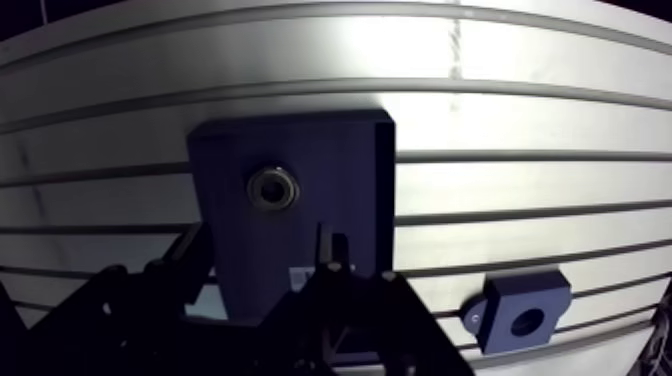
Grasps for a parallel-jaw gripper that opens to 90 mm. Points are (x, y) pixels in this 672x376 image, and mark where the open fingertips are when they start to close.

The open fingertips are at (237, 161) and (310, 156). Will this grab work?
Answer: No

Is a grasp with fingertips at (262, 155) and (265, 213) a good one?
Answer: Yes

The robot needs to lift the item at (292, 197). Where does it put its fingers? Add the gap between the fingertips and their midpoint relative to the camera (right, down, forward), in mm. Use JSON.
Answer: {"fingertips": [[236, 172], [314, 197]], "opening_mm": 55, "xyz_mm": [-38, -9, 256]}

